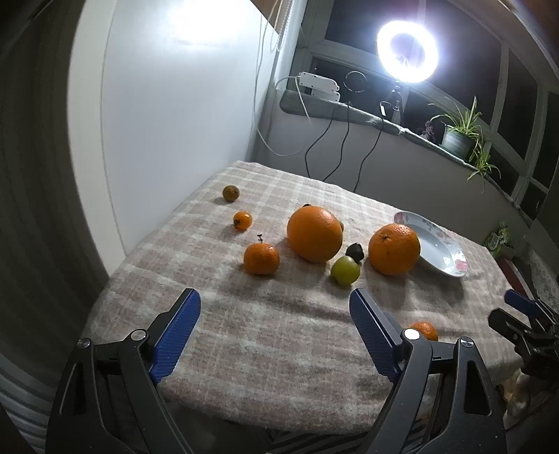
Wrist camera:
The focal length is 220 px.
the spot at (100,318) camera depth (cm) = 14.1
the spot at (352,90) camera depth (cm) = 115.5
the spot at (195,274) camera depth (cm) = 20.6
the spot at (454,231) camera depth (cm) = 72.6
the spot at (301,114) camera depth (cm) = 62.0
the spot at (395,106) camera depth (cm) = 63.5
